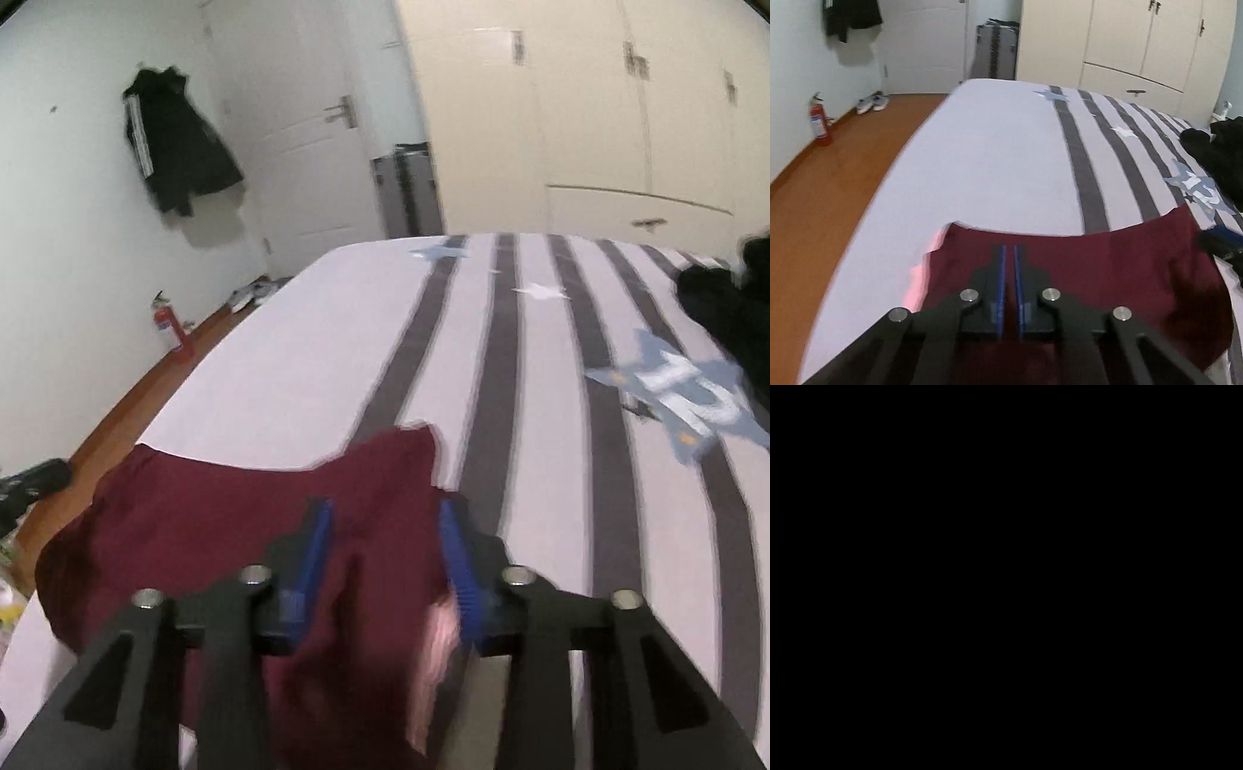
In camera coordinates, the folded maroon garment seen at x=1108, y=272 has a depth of 20 cm.
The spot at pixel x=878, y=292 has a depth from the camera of 20 cm.
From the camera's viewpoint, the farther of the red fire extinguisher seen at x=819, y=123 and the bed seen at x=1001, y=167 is the red fire extinguisher.
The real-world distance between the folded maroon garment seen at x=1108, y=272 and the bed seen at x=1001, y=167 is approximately 24 cm.
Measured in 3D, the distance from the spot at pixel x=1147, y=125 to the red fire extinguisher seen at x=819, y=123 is 178 cm.
